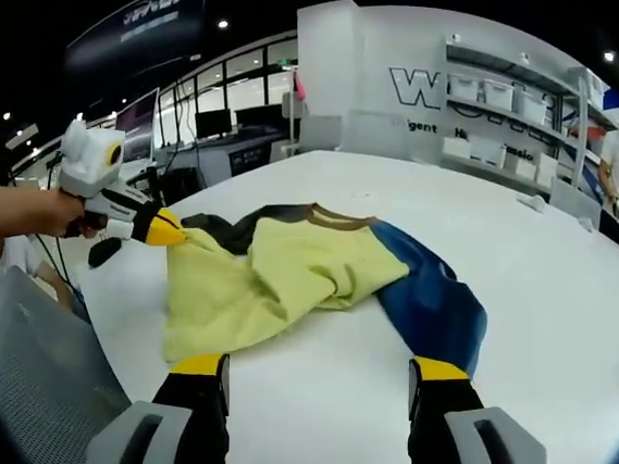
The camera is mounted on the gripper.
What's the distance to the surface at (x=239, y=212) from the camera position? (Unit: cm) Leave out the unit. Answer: 49.9
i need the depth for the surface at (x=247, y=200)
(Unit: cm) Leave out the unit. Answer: 55.9
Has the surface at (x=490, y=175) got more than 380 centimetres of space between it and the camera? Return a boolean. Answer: False
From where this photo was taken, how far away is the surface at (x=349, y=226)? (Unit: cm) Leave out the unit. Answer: 39.5
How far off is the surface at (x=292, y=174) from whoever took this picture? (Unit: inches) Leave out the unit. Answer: 30.0
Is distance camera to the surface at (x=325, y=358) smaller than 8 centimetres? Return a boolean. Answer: False
